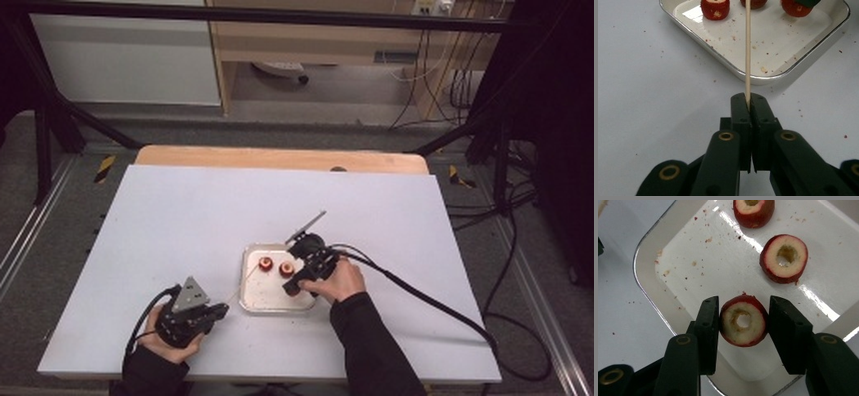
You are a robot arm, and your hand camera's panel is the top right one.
Straight-line distance, the surface at (x=620, y=45) to the surface at (x=684, y=169)?
A. 15.6 cm B. 24.8 cm C. 39.3 cm D. 62.5 cm
=> A.
Give me the depth of the surface at (x=792, y=115).
A. 20.4 cm B. 13.5 cm C. 8.9 cm D. 5.9 cm
=> B.
Of the surface at (x=735, y=122) and the surface at (x=835, y=85), which is a longer way from the camera?
A. the surface at (x=735, y=122) B. the surface at (x=835, y=85)
=> B.
Give me the range from the camera to the surface at (x=620, y=45).
A. 27.9 cm B. 16.4 cm C. 80.5 cm D. 47.4 cm
=> B.
I'm trying to tell which is farther from the camera, the surface at (x=777, y=165) or the surface at (x=664, y=158).
A. the surface at (x=777, y=165) B. the surface at (x=664, y=158)
=> B.
From this vantage point, how far off is the surface at (x=684, y=169)?
A. 5.7 cm B. 2.8 cm
=> A.
